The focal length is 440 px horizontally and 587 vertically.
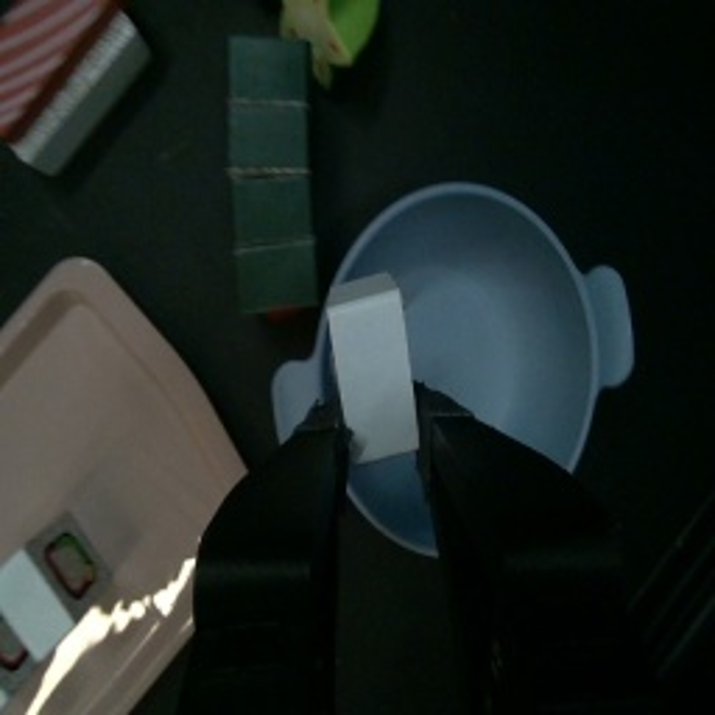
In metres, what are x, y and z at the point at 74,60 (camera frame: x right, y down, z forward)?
(-0.125, -0.096, 0.189)

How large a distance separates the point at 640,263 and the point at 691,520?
11.3cm

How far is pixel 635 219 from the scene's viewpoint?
237 mm

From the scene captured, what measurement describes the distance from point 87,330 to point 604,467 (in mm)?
284

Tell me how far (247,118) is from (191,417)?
0.371ft

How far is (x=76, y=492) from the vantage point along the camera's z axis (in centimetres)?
22.9

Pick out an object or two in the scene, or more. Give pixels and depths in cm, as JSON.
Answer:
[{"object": "light-blue bowl", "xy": [518, 308], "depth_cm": 22.1}]

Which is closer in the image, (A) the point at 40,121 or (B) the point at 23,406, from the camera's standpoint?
(A) the point at 40,121

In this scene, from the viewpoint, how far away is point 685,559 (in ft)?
0.831

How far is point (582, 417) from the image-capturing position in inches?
7.80

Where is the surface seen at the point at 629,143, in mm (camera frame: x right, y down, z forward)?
(147, -86, 236)

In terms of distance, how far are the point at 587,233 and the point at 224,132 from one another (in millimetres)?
198

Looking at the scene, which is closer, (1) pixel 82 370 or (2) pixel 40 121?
(2) pixel 40 121

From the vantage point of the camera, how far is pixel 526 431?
224mm

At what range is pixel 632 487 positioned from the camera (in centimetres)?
24.4

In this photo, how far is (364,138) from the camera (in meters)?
0.229

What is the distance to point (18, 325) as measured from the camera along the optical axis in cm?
21.5
